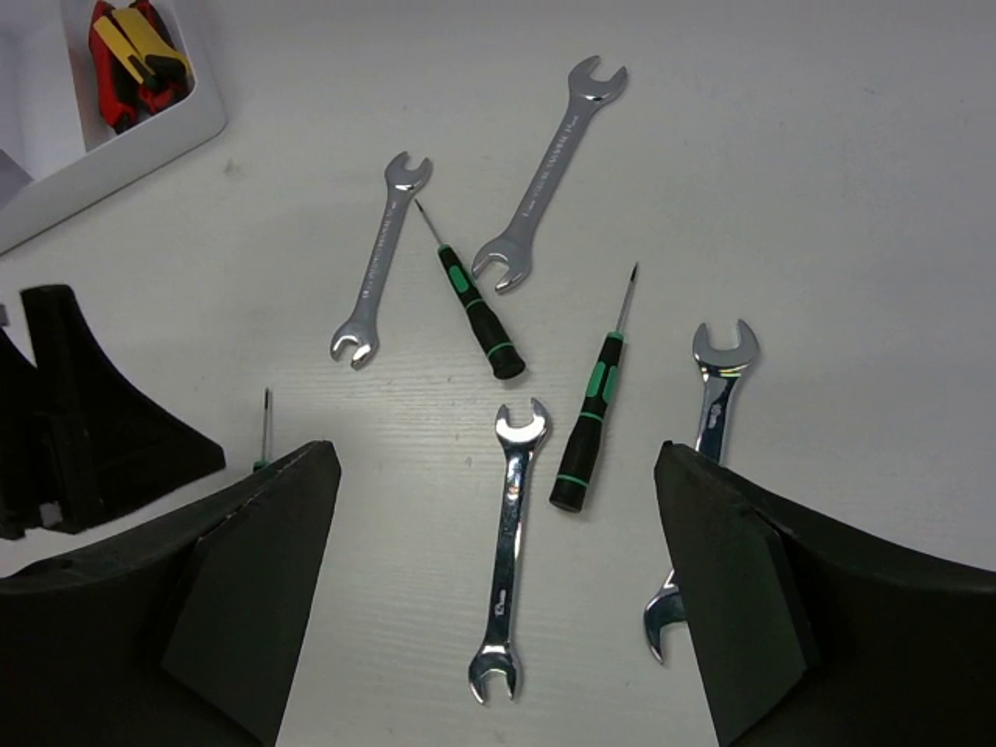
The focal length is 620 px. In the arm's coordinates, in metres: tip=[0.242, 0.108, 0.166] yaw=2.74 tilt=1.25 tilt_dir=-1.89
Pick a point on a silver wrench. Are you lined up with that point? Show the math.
Silver wrench: pixel (520, 442)
Where the gripper would land if lowered vertically: (577, 538)
Error right in the image ≈ -0.026 m
Error up in the image ≈ 0.050 m
Image right, in the arm's axes = (cos(yaw), sin(yaw)) = (cos(2.74), sin(2.74)) = (-0.920, 0.391)
Image up, in the arm's axes = (-sin(yaw), cos(yaw)) = (-0.391, -0.920)
Move = error right · image right + error up · image up = -0.026 · (-0.920, 0.391) + 0.050 · (-0.391, -0.920) = (0.004, -0.056) m
New position = tip + move = (0.242, 0.108) + (0.004, -0.056) = (0.246, 0.052) m
Length of the move = √(0.004² + (-0.056)²) = 0.056 m
Lined up (within 0.02 m)? 0.056 ≥ 0.02, so no
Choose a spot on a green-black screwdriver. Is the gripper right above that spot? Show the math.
Green-black screwdriver: pixel (579, 459)
Where the gripper would land if lowered vertically: (577, 538)
Error right in the image ≈ 0.004 m
Error up in the image ≈ 0.036 m
Image right, in the arm's axes = (cos(yaw), sin(yaw)) = (cos(2.74), sin(2.74)) = (-0.920, 0.391)
Image up, in the arm's axes = (-sin(yaw), cos(yaw)) = (-0.391, -0.920)
Move = error right · image right + error up · image up = 0.004 · (-0.920, 0.391) + 0.036 · (-0.391, -0.920) = (-0.018, -0.032) m
New position = tip + move = (0.242, 0.108) + (-0.018, -0.032) = (0.224, 0.076) m
Length of the move = √((-0.018)² + (-0.032)²) = 0.037 m
Lined up (within 0.02 m)? 0.037 ≥ 0.02, so no
